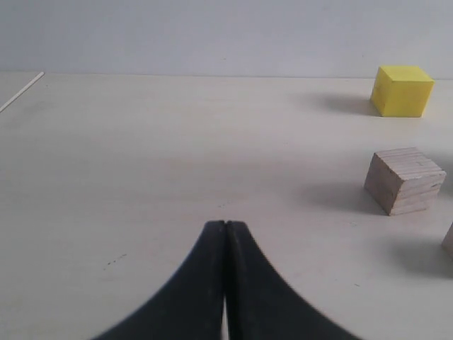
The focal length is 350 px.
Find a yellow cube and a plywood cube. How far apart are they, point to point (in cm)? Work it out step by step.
Yellow cube: pixel (401, 90), depth ≈ 50.9 cm
Plywood cube: pixel (403, 180), depth ≈ 33.9 cm
Difference across the image ≈ 14.4 cm
Depth difference = 50.9 - 33.9 = 17.0 cm
Straight-line distance = √(difference across the image² + depth difference²) = √(14.4² + 17.0²) = 22.3 cm
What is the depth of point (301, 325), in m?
0.063
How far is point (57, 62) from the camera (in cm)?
66.0
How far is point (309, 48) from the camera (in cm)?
63.0
